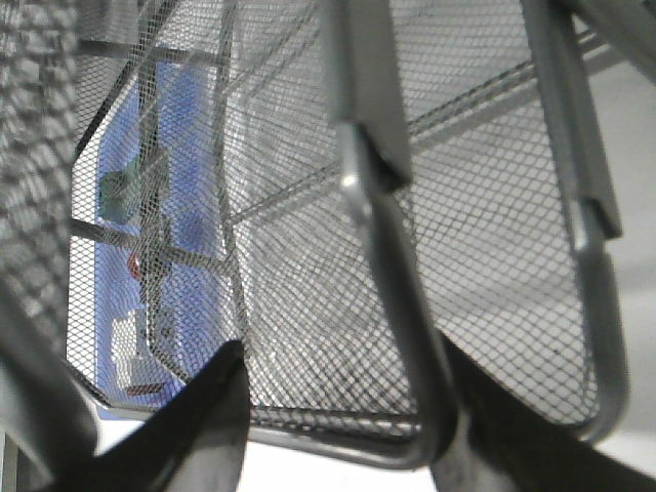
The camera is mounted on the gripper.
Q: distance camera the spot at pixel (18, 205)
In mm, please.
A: Approximately 192mm
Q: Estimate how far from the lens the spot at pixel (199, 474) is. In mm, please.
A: Approximately 72mm
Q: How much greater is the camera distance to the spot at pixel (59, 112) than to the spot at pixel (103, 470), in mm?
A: Approximately 150mm
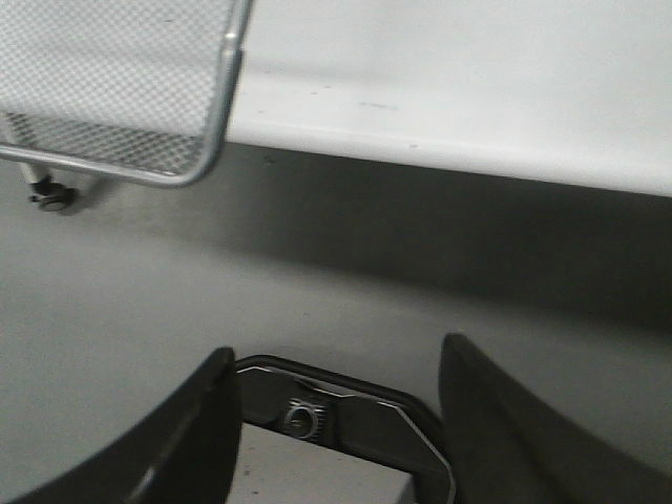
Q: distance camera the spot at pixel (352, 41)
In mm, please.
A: Approximately 286mm
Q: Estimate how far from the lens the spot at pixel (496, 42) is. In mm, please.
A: Approximately 265mm
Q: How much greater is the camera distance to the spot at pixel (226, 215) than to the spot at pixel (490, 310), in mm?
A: Approximately 168mm
